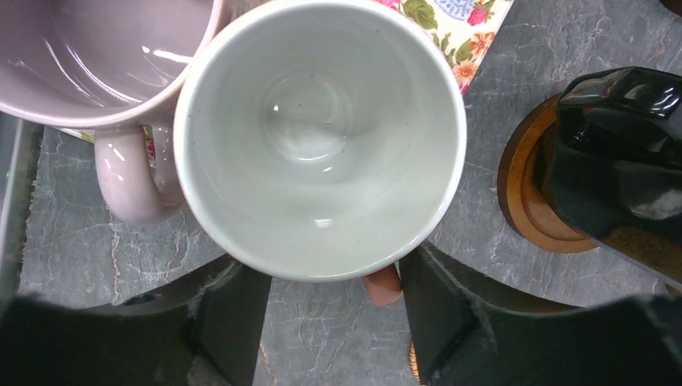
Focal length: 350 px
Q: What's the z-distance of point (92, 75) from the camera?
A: About 16.6 centimeters from the camera.
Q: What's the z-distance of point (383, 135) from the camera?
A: About 12.7 centimeters from the camera.
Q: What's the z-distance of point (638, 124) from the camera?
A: About 11.5 centimeters from the camera.
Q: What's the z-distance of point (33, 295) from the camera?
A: About 20.4 centimeters from the camera.
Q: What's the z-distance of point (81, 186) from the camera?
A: About 19.1 centimeters from the camera.
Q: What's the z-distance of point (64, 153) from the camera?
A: About 18.5 centimeters from the camera.
